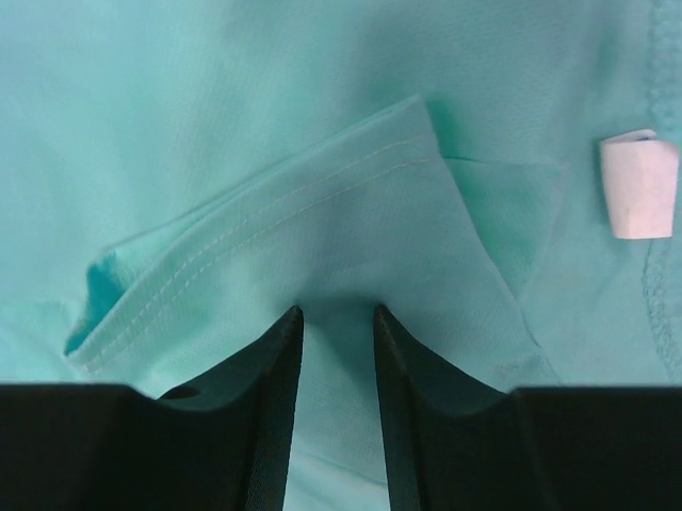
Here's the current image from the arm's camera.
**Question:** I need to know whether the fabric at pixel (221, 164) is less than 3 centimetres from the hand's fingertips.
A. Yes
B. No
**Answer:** B

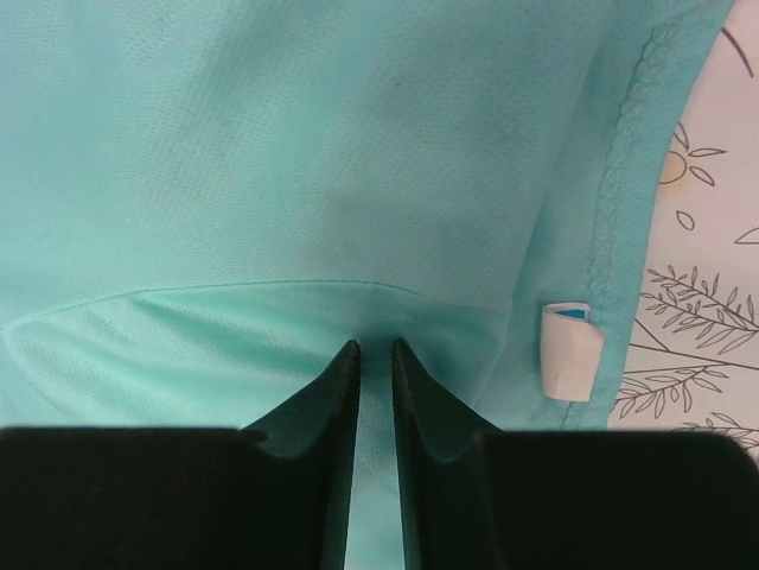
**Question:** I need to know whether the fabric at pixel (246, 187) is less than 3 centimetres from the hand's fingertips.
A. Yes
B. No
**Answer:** B

